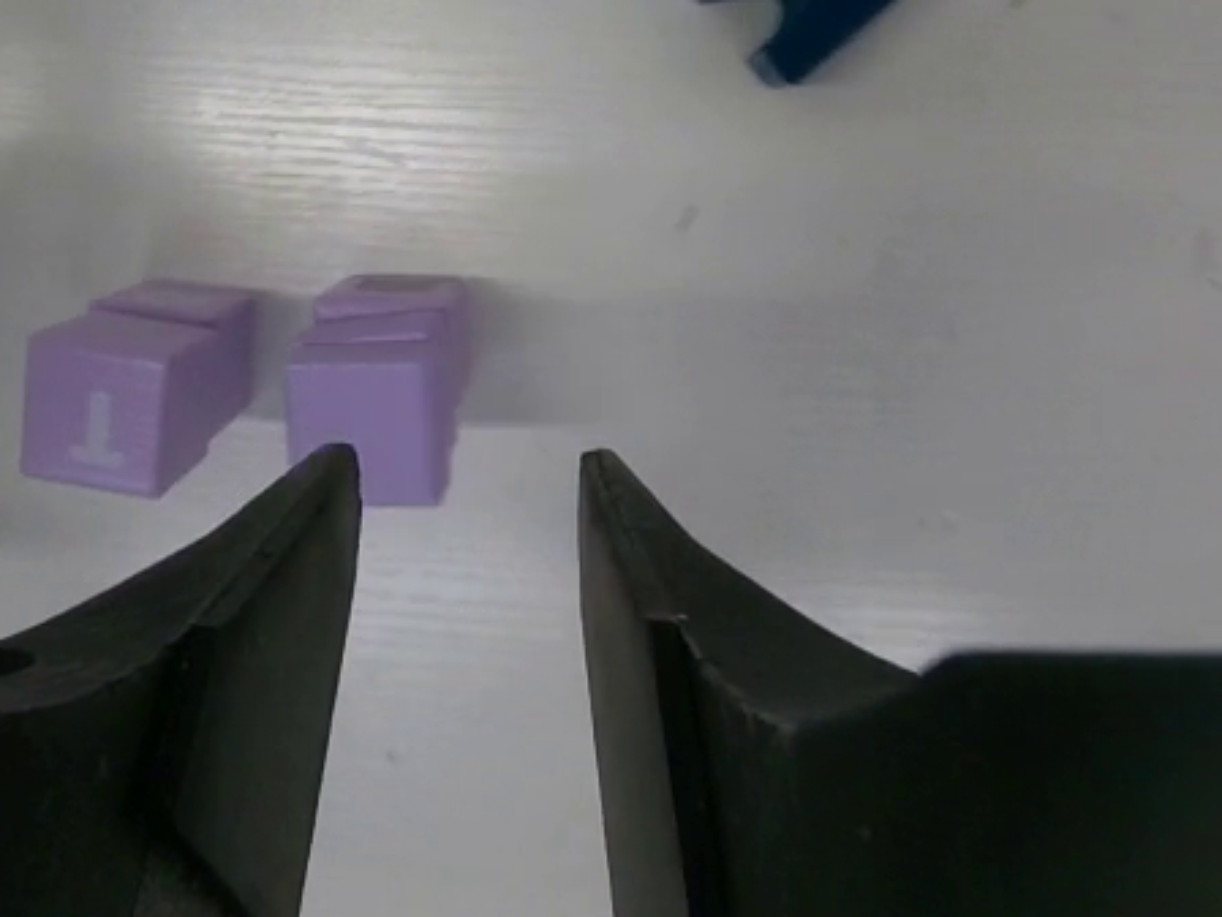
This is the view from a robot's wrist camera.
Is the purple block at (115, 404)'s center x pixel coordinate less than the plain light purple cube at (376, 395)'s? yes
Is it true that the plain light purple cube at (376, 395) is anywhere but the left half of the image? no
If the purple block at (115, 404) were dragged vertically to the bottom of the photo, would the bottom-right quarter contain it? no
